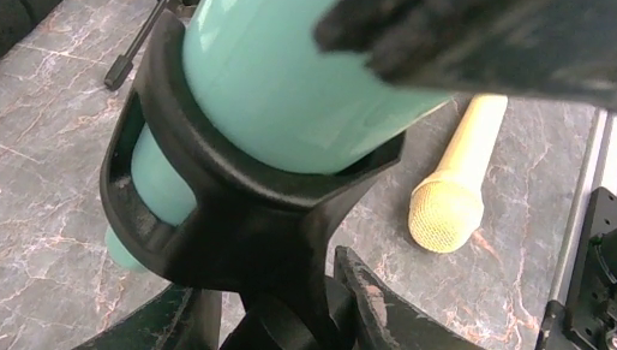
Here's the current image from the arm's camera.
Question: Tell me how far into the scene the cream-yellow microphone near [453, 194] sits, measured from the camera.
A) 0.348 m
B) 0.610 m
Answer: A) 0.348 m

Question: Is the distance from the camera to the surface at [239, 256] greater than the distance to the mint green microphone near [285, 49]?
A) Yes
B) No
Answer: A) Yes

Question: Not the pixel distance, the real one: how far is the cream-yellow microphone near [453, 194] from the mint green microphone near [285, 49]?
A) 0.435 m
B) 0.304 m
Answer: B) 0.304 m

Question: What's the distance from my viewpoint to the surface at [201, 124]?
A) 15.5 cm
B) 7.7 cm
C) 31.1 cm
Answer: B) 7.7 cm

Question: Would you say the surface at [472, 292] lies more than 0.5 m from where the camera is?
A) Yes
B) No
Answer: B) No

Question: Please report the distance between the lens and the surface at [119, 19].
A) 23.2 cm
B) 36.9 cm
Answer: B) 36.9 cm

